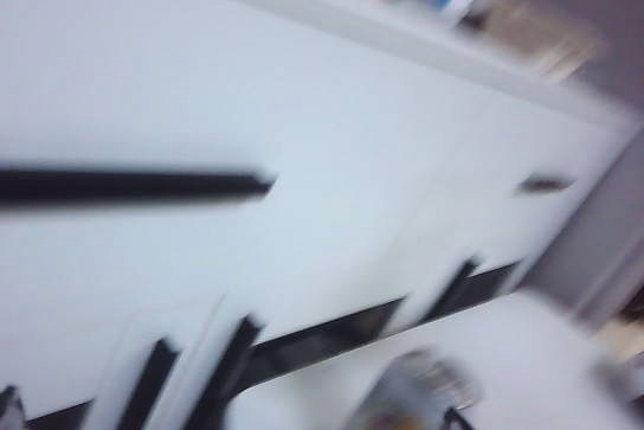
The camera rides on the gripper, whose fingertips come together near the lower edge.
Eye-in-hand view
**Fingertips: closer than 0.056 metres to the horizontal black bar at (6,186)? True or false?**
false

